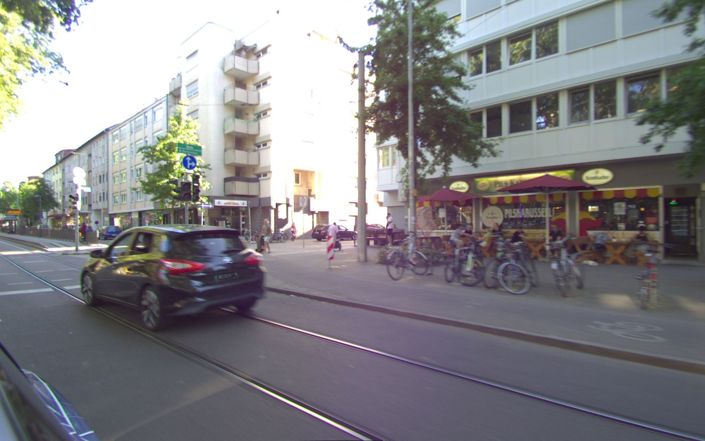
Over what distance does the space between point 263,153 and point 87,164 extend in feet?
156

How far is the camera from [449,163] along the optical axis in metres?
16.6

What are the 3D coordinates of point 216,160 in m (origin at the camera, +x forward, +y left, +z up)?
(32.54, 11.62, 5.04)

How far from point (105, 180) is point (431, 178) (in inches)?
2252

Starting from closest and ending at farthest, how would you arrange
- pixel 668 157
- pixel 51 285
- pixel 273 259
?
pixel 273 259, pixel 51 285, pixel 668 157

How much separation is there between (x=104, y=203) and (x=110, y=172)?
227 inches

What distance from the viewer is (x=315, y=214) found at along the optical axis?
35.9m

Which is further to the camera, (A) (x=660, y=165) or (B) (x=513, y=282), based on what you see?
(A) (x=660, y=165)

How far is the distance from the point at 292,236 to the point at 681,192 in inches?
1008

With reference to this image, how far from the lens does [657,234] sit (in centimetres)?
1249

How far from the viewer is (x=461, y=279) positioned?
8532mm

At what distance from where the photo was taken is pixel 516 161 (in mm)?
14607

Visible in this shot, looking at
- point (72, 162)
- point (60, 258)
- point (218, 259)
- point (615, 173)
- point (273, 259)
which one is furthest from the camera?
point (72, 162)

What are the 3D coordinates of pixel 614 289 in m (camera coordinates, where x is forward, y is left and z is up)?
(7.66, -5.60, -1.42)

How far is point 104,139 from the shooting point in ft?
184

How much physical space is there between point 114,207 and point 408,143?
52.2 metres

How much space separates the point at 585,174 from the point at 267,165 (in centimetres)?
2453

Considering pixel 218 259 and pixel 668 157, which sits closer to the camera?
pixel 218 259

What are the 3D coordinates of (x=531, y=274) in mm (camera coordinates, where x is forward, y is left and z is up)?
(7792, -3923, -1146)

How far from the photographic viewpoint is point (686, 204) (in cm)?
1324

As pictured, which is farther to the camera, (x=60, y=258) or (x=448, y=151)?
(x=60, y=258)

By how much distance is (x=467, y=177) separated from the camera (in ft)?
56.1

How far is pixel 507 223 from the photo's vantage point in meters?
16.8
